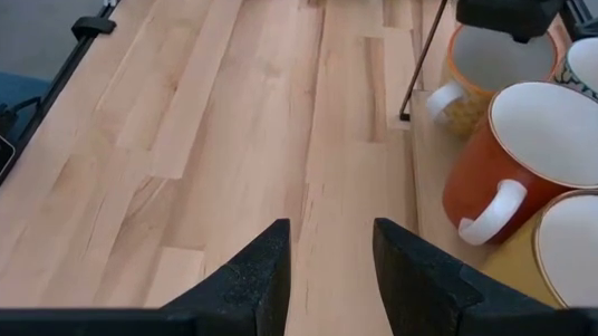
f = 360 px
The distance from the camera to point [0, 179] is 39.4 centimeters.
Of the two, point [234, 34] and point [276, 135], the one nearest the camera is point [276, 135].
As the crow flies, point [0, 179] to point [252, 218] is 28.1 centimeters.
